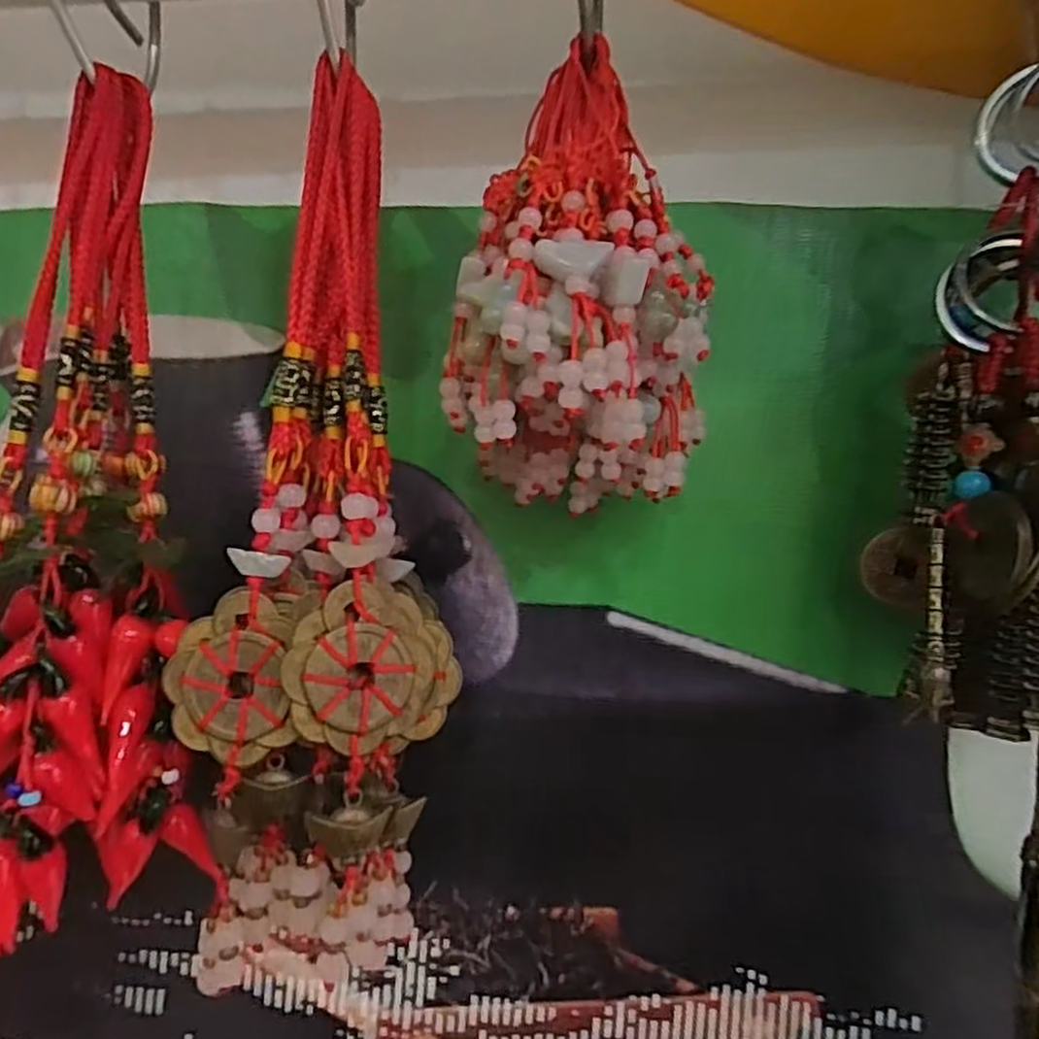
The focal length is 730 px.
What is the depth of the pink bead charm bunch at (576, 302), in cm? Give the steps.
Endpoints: (605, 37), (568, 509)
Real size: about 11.3 cm
Size in pixels = sqrt((605 - 568)^2 + (509 - 37)^2) = 473 px
Distance = focal length * real size / size in pixels = 730 * 11.3 / 473 = 17.4 cm
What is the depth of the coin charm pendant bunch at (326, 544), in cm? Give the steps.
Endpoints: (320, 58), (409, 941)
Real size: about 21.2 cm
Size in pixels = sqrt((409 - 320)^2 + (941 - 58)^2) = 887 px
Distance = focal length * real size / size in pixels = 730 * 21.2 / 887 = 17.4 cm
